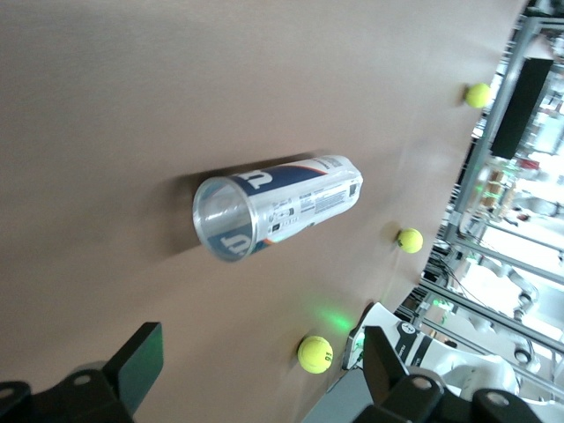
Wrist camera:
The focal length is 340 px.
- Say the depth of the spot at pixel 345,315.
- ~82.3 cm
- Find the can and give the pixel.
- 274,207
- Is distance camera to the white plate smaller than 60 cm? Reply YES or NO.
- I can't answer that: there isn't a white plate in the photo.
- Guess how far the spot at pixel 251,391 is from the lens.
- ~55.5 cm
